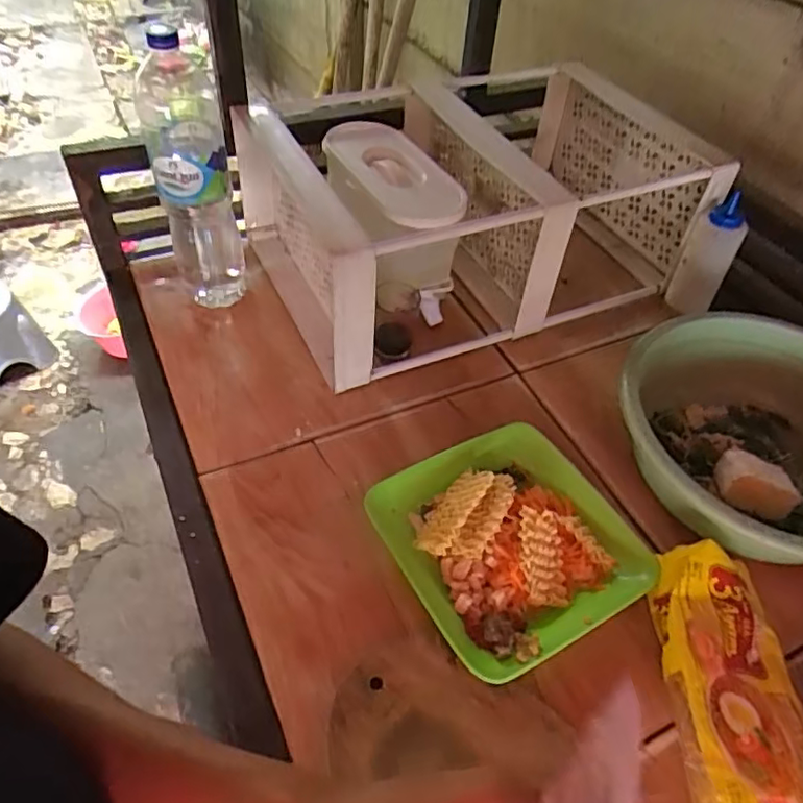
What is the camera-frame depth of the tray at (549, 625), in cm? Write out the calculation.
Edge pixels: (443, 450), (570, 646)
True size across the view ≈ 22.7 cm
Apparent size = sqrt((570 - 443)^2 + (646 - 450)^2) = 234 px
Focal length ≈ 630 px
Distance from the camera = focal length * true size / apparent size = 630 * 22.7 / 234 = 61.1 cm
